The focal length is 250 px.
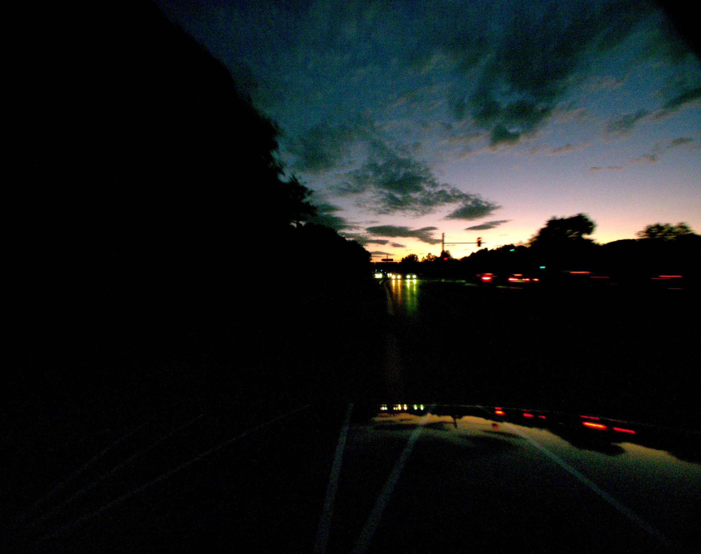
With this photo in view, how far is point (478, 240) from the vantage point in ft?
115

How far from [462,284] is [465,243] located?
11.0 m

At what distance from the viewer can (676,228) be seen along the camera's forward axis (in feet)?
161

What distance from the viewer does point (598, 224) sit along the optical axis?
1591 inches

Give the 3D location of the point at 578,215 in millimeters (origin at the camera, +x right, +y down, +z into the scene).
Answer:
(37044, -10554, 40296)

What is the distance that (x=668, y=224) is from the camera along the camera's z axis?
50257 mm

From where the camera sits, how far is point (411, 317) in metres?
9.01

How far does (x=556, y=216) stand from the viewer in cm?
4206

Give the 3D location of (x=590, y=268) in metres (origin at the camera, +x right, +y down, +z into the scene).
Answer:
(41.10, -1.92, 42.46)

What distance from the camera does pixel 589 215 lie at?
1584 inches

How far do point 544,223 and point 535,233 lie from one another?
3.37 meters

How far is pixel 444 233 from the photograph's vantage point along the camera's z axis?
35.8m

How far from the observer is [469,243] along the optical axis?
3543 centimetres

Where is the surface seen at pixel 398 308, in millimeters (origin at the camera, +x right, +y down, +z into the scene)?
(2118, 1327, 11256)
